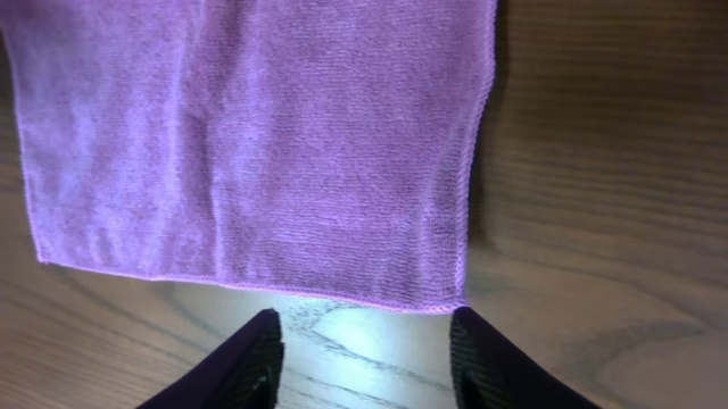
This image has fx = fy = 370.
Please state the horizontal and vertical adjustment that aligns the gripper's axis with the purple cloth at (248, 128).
Go 2.3 in left and 1.1 in up.
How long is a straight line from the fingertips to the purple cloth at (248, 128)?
Something like 5.2 in.
